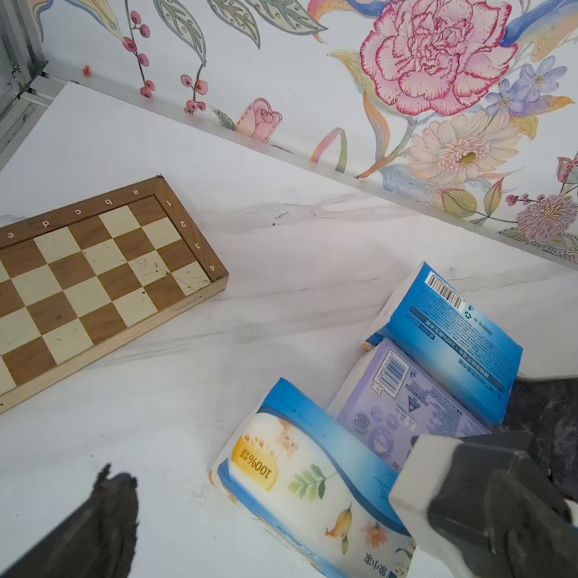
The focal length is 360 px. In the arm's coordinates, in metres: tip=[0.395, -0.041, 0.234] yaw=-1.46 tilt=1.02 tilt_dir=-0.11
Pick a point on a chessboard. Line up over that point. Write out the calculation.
Chessboard: at (31, 291)
Spot straight below the gripper: (221, 502)
Gap right in the picture ≈ -0.160 m
Gap up in the picture ≈ 0.132 m
Picture right, in the arm's axes = (cos(yaw), sin(yaw)) = (cos(-1.46), sin(-1.46)) = (0.111, -0.994)
Picture up, in the arm's axes = (-sin(yaw), cos(yaw)) = (0.994, 0.111)
Move = gap right × picture right + gap up × picture up = -0.160 × (0.111, -0.994) + 0.132 × (0.994, 0.111) = (0.113, 0.174) m
Goal = tip + move = (0.395, -0.041) + (0.113, 0.174) = (0.508, 0.133) m
Distance to move = √(0.113² + 0.174²) = 0.207 m
Lined up before moving (within 0.02 m)? 0.207 ≥ 0.02, so no
